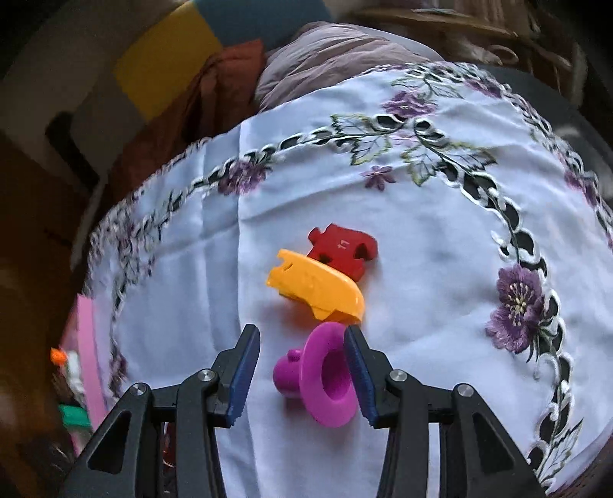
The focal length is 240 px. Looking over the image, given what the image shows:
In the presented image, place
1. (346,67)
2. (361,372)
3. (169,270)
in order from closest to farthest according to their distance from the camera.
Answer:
(361,372) → (169,270) → (346,67)

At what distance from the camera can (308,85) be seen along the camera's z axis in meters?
0.319

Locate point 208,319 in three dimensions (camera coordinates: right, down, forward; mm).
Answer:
(-76, 42, 181)

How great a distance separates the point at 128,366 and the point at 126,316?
61 millimetres

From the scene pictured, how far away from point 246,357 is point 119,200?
683 millimetres

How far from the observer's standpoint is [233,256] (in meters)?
0.195

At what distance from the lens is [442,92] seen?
188 millimetres

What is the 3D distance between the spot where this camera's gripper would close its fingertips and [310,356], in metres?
0.032

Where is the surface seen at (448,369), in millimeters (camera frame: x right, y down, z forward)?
(86, 59, 108)

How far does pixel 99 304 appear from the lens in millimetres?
268

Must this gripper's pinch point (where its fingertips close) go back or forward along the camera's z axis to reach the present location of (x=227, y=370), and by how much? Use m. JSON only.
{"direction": "back", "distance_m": 0.047}

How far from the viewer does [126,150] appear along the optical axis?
1.786 feet

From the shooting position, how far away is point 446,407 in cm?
6.0

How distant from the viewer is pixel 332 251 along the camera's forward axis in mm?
152

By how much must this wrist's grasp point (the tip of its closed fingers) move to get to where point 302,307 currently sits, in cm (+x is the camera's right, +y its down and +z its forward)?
(0.0, -1.0, 2.9)

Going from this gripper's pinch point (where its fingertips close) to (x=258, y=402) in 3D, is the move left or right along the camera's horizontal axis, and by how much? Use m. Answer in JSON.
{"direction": "left", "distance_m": 0.030}

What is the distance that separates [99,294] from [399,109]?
49.3 cm

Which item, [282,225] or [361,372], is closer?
[361,372]

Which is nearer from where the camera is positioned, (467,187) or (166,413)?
(166,413)

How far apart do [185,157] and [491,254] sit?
1.362ft

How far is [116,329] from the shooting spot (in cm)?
22.2

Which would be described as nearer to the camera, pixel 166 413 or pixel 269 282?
pixel 166 413

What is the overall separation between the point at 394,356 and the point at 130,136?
1.002m

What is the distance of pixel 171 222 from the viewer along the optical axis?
0.821 feet

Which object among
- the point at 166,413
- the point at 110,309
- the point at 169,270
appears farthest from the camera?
the point at 110,309

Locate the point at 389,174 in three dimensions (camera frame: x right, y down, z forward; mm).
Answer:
(72, -76, 172)

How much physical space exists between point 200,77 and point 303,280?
607 millimetres
